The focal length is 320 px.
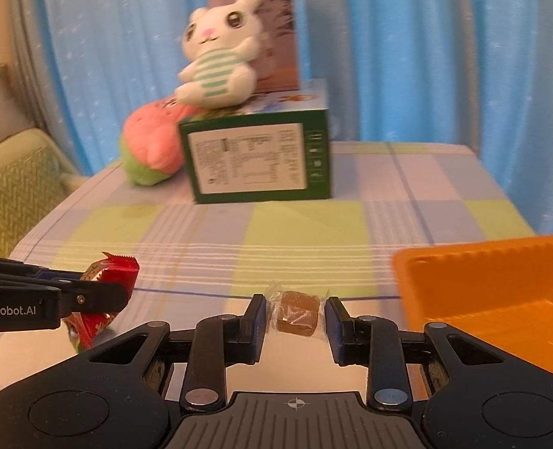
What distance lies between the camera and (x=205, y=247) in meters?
0.392

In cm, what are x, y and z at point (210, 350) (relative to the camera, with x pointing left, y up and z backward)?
(1.7, -3.1, -7.6)

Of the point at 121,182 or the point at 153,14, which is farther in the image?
the point at 153,14

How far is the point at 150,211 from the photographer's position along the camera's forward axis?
0.482 meters

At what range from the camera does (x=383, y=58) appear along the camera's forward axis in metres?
0.623

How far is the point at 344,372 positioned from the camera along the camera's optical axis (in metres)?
0.237

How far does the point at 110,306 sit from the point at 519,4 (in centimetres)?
78.1

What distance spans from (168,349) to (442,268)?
0.232 m

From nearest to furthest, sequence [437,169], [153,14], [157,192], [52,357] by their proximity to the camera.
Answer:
[52,357], [437,169], [157,192], [153,14]

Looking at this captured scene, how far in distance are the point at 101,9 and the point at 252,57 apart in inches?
33.05

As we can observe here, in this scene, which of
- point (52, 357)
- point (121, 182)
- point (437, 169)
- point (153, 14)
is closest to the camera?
point (52, 357)

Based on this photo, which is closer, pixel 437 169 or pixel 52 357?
pixel 52 357

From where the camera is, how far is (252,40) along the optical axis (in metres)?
0.388

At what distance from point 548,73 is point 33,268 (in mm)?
839

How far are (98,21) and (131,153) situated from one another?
2.451 feet

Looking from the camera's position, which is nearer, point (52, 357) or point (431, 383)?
point (431, 383)

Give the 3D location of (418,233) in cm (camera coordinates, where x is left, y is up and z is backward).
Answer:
(-16.9, -1.0, -36.2)

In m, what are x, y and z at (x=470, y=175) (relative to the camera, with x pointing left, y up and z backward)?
(-0.322, 0.082, -0.466)

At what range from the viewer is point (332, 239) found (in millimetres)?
375

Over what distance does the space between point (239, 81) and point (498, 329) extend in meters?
0.404

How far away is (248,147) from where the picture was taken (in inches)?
16.58

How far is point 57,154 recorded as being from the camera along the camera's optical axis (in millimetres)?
1195

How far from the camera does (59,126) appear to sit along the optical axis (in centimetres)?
117.4
